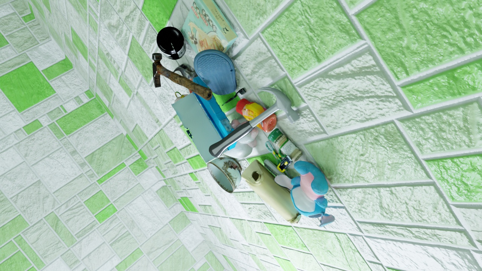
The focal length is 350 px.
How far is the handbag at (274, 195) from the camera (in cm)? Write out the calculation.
Endpoints: (247, 167), (300, 219)
Actual size ≈ 24.8 cm
Size in the image = √((300 - 247)² + (219 - 167)²) = 74 px
Distance = focal length × actual size / size in the image = 350 × 24.8 / 74 = 117.3 cm
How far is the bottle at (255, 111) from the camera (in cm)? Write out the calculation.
Endpoints: (237, 102), (275, 126)
Actual size ≈ 13.4 cm
Size in the image = √((275 - 237)² + (126 - 102)²) = 45 px
Distance = focal length × actual size / size in the image = 350 × 13.4 / 45 = 104.2 cm
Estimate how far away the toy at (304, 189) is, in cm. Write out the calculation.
Endpoints: (293, 164), (334, 219)
Actual size ≈ 20.3 cm
Size in the image = √((334 - 293)² + (219 - 164)²) = 69 px
Distance = focal length × actual size / size in the image = 350 × 20.3 / 69 = 103.0 cm
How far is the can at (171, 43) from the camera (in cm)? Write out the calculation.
Endpoints: (172, 26), (172, 59)
Actual size ≈ 10.3 cm
Size in the image = 59 - 26 = 33 px
Distance = focal length × actual size / size in the image = 350 × 10.3 / 33 = 109.2 cm
